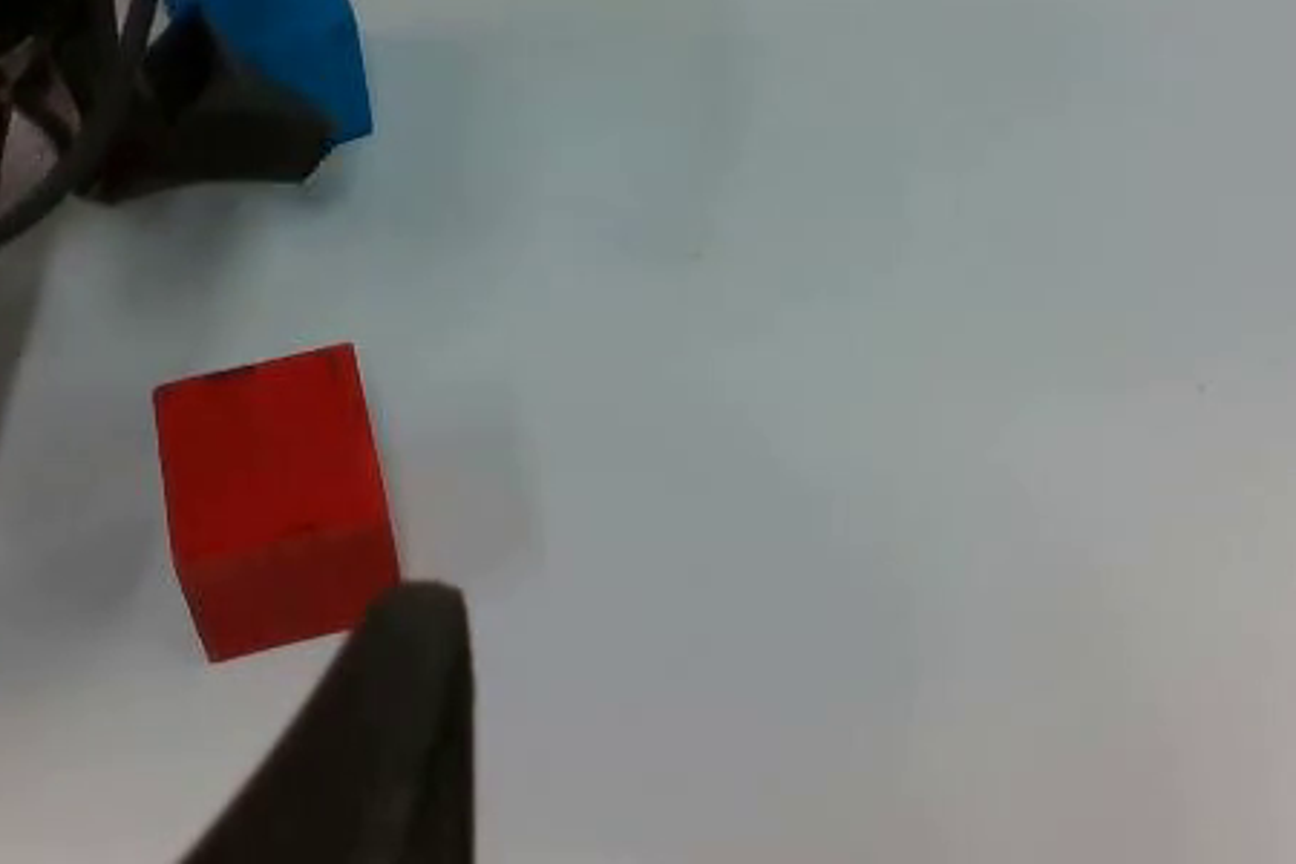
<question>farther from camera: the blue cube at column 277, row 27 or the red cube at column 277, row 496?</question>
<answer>That would be the blue cube.</answer>
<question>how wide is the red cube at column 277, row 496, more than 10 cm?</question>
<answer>no</answer>
